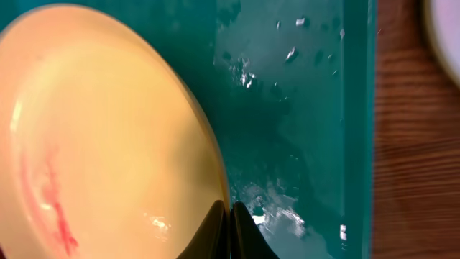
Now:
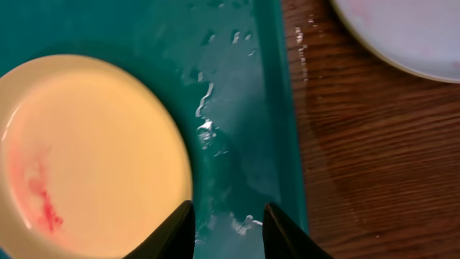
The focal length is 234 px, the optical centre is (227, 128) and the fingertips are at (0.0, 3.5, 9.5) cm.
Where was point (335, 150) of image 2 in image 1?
[403, 172]
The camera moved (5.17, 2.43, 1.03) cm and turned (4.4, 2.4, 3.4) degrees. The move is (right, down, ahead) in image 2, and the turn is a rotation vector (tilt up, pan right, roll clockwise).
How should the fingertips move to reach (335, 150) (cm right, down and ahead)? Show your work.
In image 1: (403, 172)
Lens distortion: small
With the camera's turn undone = (403, 172) rotated by (-4.4, -2.4, -3.4) degrees = (393, 179)
Shift in x = 393 - 335 = 58 px
Pixels from centre = 393 - 227 = 166 px
Depth = (focal length * move right - pixels from centre * move ahead) / shift = (234 * 5.17 - 166 * 1.03) / 58 = (1209.78 - 170.98) / 58 = 1038.8 / 58 = 17.9 cm
Right of the camera = (x - centre x) * depth / focal length = (335 - 227) * 17.9 / 234 = 8.3 cm
Down from the camera = (y - centre y) * depth / focal length = (150 - 128) * 17.9 / 234 = 1.7 cm
From the fingertips = (right, down, depth) - fingertips = (8.3, 1.7, 17.9) - (0.0, 3.5, 9.5) = (8.3, -1.8, 8.4) cm
Is that point where the fingertips would close? no
